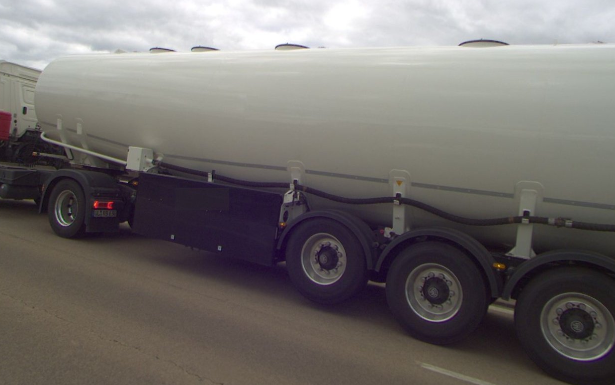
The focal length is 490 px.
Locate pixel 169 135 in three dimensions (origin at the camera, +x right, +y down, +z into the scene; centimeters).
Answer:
(-212, -84, 735)

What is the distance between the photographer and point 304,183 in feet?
20.9

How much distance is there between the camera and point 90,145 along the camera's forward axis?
873cm

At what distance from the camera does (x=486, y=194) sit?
540 cm

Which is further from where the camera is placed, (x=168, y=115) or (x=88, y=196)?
(x=88, y=196)

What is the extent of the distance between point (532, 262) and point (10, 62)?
9.74 metres

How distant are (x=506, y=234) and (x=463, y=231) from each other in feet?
1.48

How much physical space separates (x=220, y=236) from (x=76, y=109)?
4.00 meters

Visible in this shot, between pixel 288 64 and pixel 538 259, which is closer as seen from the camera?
pixel 538 259

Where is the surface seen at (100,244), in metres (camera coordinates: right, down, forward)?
(-3.53, 0.84, 8.11)

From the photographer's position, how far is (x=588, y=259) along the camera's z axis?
5.26m

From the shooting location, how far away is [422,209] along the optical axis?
19.2ft

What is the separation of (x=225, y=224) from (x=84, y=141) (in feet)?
12.6

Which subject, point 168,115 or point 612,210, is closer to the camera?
point 612,210

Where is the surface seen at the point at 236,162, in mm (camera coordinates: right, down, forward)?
(-1005, -406, 6794)

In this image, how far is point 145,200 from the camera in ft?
26.8

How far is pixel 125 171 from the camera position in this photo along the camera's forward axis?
347 inches

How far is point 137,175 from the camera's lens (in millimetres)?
9188

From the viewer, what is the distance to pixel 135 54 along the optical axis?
8696 millimetres

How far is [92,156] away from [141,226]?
1622 mm

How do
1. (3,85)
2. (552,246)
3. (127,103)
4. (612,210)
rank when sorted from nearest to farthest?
(612,210)
(552,246)
(127,103)
(3,85)

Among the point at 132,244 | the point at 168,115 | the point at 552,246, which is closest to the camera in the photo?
the point at 552,246

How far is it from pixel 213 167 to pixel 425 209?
3.08 m
